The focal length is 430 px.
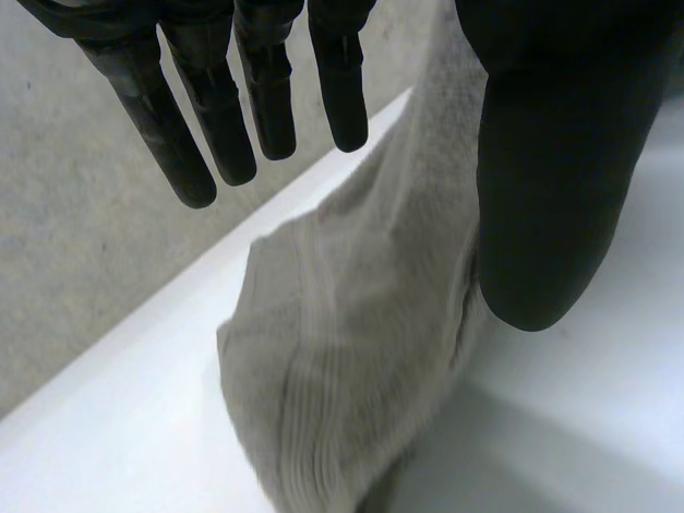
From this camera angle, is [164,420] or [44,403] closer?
[164,420]

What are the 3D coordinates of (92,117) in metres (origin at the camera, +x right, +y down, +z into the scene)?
(-0.351, -0.196, 0.597)

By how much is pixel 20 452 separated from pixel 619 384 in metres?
0.59

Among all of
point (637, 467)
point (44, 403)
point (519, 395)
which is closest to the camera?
point (637, 467)

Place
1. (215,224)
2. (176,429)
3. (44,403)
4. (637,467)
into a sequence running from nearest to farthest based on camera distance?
(637,467) → (176,429) → (44,403) → (215,224)

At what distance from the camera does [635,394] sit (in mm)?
240

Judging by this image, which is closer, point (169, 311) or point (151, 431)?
point (151, 431)

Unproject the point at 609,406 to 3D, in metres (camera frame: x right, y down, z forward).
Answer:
(0.152, 0.086, 0.242)

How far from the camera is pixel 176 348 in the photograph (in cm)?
48.4

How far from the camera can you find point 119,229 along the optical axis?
628 millimetres

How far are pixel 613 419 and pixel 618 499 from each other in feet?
0.14

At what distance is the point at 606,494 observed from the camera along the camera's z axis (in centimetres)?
21.1

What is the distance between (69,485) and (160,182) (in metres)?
0.42

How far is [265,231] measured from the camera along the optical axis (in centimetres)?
62.3

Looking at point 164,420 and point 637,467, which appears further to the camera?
point 164,420

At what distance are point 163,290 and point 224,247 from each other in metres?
0.11

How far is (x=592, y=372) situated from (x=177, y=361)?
1.279 feet

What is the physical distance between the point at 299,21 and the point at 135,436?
668 mm

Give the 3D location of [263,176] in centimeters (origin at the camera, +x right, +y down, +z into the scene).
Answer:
(-13.3, -13.6, 72.5)

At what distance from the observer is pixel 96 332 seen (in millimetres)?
627

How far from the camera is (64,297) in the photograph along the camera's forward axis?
0.60 meters

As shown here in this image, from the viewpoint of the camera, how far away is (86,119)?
0.59 metres

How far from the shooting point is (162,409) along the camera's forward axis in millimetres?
405
